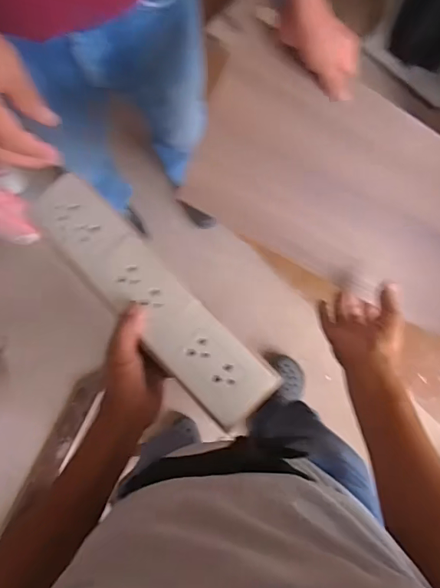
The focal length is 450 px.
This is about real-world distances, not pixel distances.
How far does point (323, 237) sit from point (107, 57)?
1.352 feet

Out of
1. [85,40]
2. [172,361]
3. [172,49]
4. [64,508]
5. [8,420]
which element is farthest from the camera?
[8,420]

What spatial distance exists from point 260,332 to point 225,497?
116.8 centimetres

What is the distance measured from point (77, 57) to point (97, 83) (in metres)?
0.065

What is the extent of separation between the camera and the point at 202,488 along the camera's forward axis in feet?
1.058

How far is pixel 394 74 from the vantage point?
1.311 meters

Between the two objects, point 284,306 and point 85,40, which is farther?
point 284,306

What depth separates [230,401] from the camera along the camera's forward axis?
459mm

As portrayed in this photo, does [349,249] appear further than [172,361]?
Yes

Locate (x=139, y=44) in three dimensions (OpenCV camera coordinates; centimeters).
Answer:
(-11.8, -36.6, 65.6)

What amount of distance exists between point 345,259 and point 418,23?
0.965 meters

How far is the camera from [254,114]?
590 millimetres

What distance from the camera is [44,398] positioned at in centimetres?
142.9

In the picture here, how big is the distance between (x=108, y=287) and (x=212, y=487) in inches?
10.33

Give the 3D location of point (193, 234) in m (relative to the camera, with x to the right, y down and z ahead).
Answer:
(-0.083, -0.187, 1.406)

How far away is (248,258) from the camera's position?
1.436m

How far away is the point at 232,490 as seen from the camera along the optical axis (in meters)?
0.321

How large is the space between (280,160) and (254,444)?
397mm

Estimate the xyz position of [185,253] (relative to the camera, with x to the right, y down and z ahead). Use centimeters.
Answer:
(-11.1, -12.8, 142.2)

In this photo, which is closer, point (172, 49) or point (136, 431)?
point (136, 431)

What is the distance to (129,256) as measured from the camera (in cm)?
50.3

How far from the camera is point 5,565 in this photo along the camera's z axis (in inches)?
15.08

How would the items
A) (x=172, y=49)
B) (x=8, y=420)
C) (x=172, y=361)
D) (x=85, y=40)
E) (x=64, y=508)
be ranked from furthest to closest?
(x=8, y=420) → (x=172, y=49) → (x=85, y=40) → (x=172, y=361) → (x=64, y=508)
